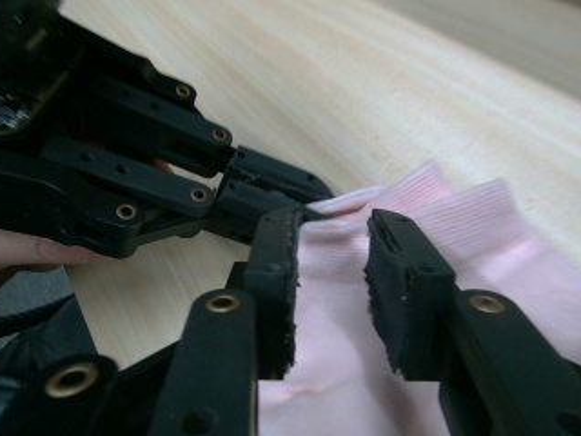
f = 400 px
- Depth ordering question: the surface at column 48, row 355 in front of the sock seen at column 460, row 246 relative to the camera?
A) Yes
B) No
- B)
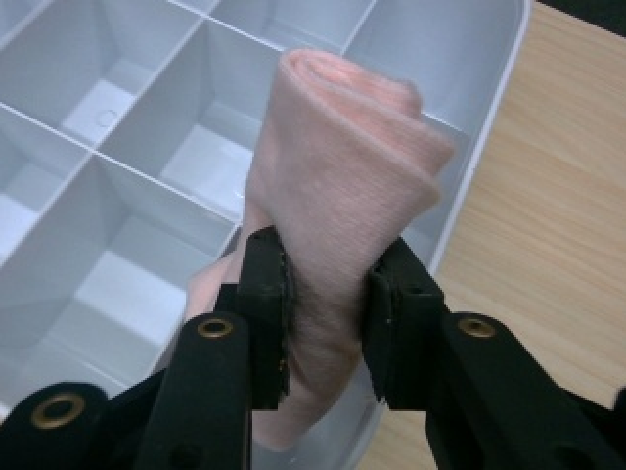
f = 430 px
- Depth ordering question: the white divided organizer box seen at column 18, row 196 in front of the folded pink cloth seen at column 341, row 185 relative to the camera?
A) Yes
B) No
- B)
